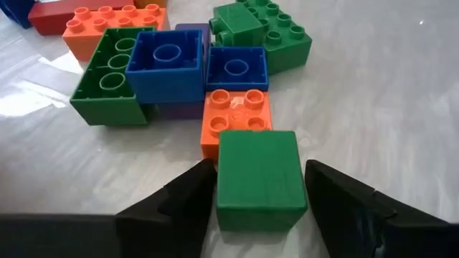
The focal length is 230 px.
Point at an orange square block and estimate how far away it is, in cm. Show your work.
Pixel: (237, 110)
Edge pixels: (202, 125), (271, 125)
Span in pixels = 271 − 202 = 69 px
True span ≈ 3.1 cm
Distance = focal length × true span ÷ span in pixels = 230 × 3.1 ÷ 69 = 10.3 cm
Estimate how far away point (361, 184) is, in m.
0.077
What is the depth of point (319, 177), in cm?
8.9
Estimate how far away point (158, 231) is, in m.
0.052
